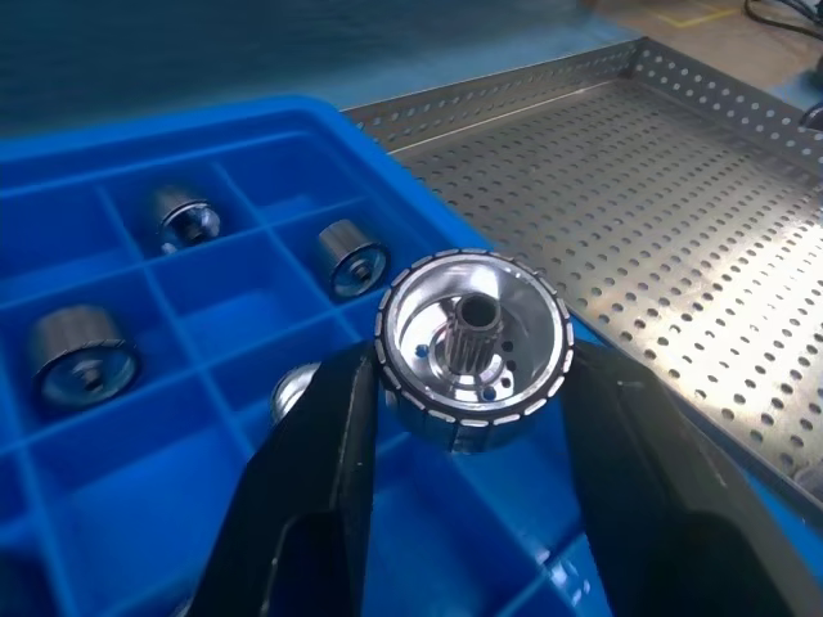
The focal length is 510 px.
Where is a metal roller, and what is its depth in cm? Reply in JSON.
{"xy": [476, 339], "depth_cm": 8.9}
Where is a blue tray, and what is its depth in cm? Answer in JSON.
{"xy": [116, 491], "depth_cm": 15.6}
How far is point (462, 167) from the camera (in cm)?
34.1
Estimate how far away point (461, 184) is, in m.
0.33
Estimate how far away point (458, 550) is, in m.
0.16
